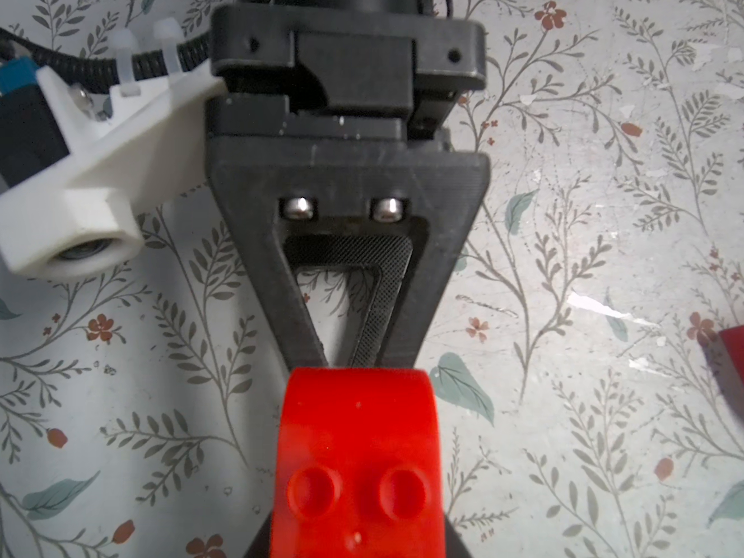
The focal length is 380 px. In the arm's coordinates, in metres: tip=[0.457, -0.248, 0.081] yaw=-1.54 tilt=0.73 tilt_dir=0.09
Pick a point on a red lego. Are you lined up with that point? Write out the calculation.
Red lego: pixel (358, 500)
Spot straight below the gripper: (353, 524)
Offset right in the picture ≈ 0.003 m
Offset up in the picture ≈ 0.010 m
Picture right, in the arm's axes = (cos(yaw), sin(yaw)) = (cos(-1.54), sin(-1.54)) = (0.031, -1.000)
Picture up, in the arm's axes = (-sin(yaw), cos(yaw)) = (1.000, 0.031)
Move = offset right × picture right + offset up × picture up = 0.003 × (0.031, -1.000) + 0.010 × (1.000, 0.031) = (0.010, -0.003) m
Goal = tip + move = (0.457, -0.248) + (0.010, -0.003) = (0.467, -0.251) m
Length of the move = √(0.010² + (-0.003)²) = 0.010 m
Lined up (within 0.02 m)? 0.010 < 0.02, so yes
